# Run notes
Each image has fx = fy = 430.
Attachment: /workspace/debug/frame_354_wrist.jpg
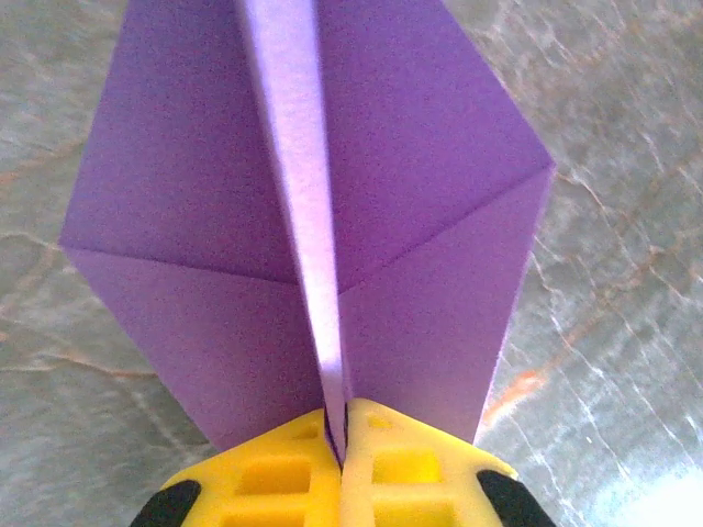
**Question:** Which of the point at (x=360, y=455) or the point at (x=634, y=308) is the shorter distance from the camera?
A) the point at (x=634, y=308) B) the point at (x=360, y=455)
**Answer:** B

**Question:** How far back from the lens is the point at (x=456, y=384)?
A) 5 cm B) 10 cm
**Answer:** B

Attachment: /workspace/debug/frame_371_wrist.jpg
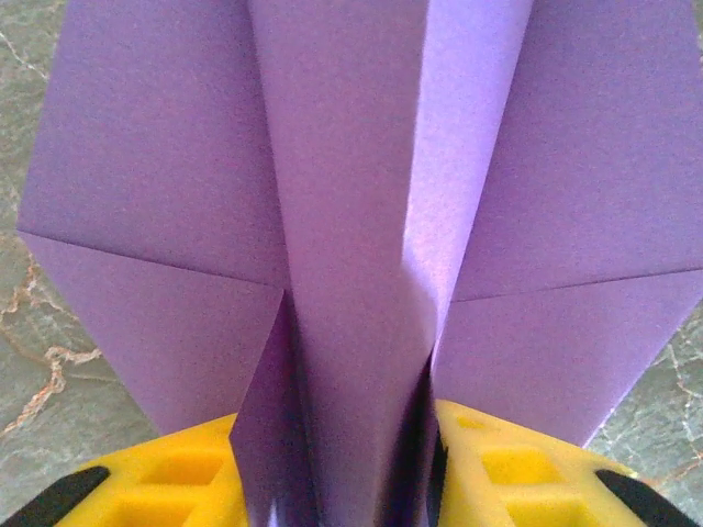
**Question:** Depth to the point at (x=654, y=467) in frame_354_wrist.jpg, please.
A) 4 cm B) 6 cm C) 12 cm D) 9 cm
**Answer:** C

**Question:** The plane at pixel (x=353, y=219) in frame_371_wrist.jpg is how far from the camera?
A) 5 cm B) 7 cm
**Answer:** B

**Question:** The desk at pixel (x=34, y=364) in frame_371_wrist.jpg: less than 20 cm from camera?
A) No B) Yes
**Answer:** B

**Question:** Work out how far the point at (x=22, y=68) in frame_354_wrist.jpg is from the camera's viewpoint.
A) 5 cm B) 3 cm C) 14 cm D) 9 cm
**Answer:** D

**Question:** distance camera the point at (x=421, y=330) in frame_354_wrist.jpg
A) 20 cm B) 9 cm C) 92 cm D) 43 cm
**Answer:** B

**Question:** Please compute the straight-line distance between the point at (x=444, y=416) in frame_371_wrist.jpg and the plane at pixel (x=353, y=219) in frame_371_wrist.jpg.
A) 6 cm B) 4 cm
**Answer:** B

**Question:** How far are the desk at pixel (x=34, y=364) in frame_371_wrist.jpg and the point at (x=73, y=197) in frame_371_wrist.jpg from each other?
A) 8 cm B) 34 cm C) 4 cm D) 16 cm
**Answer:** C

